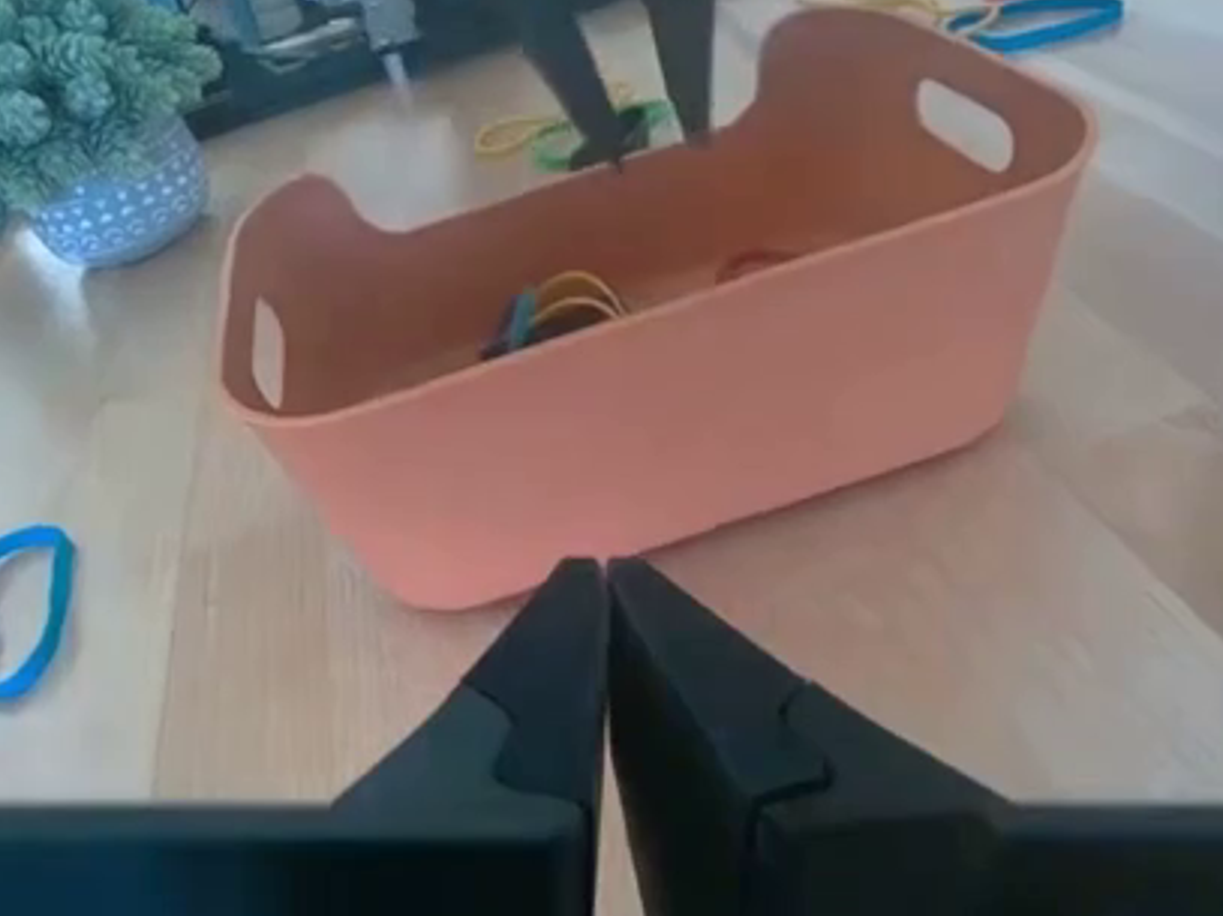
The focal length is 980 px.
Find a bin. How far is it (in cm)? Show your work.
Position in the image: (674, 361)
Opposite edges: (259, 437), (1085, 160)
Apparent size = √((1085 − 259)² + (437 − 160)²) = 871 px
Real size ≈ 18.0 cm
Distance from the camera = focal length × real size / apparent size = 980 × 18.0 / 871 = 20.3 cm
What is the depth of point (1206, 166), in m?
0.334
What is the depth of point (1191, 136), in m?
0.351
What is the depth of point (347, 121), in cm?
59.7
